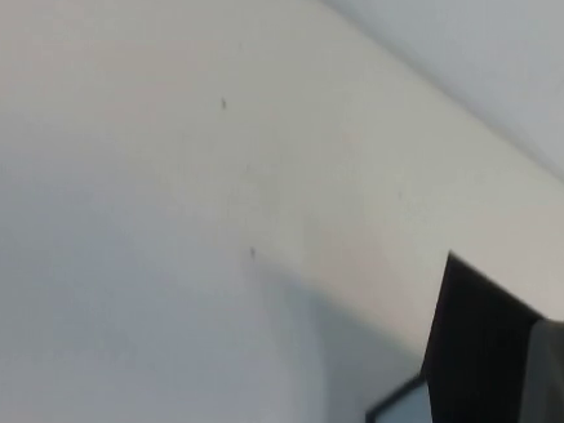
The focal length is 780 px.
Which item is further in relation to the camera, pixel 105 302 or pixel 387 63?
pixel 387 63

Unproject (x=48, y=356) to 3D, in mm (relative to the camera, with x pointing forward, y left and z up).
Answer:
(264, 78, -49)

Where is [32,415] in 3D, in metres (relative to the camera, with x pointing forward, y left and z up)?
(0.246, 0.078, -0.064)

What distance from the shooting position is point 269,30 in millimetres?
535

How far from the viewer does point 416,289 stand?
16.68 inches

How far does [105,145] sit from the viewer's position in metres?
0.356

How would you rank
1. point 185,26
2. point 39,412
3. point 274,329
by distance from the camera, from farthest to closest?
1. point 185,26
2. point 274,329
3. point 39,412

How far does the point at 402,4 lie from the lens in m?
0.612

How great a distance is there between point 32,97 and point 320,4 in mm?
333

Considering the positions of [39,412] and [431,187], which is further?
[431,187]

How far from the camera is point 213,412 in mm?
286

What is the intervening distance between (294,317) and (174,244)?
0.207 ft

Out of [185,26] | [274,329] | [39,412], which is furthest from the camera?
[185,26]

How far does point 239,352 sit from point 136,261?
0.183ft

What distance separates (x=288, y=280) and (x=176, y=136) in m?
0.094

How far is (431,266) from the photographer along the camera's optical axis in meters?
0.451

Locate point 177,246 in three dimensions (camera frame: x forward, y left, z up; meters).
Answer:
(0.336, 0.045, -0.015)

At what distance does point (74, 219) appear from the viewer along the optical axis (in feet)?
1.028

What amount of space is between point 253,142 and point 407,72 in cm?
25.5

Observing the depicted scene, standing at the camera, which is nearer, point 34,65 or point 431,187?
point 34,65

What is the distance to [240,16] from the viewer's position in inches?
20.66

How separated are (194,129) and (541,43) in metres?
0.329

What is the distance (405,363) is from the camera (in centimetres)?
37.4
